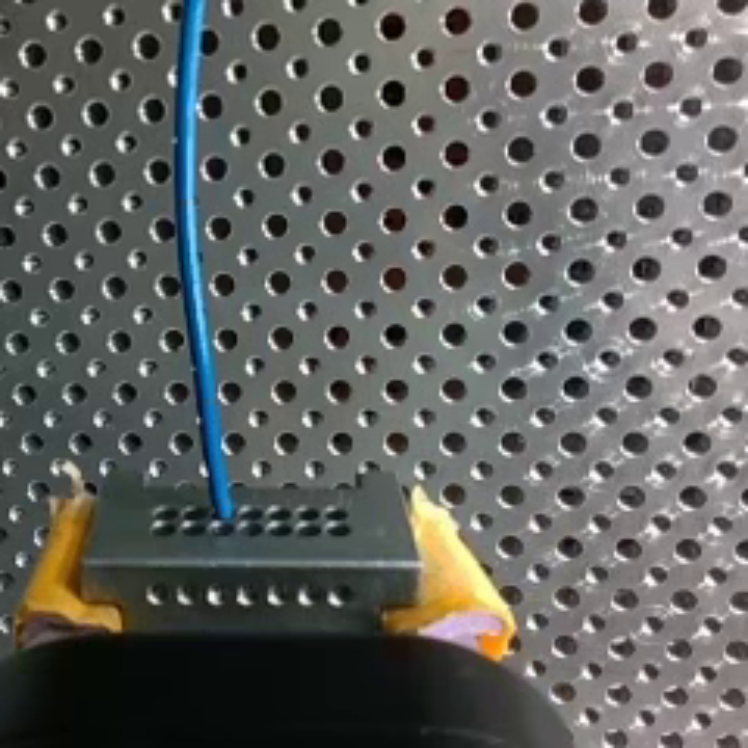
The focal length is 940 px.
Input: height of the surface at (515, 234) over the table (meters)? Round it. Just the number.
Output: 0.00
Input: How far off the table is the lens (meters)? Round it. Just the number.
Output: 0.32
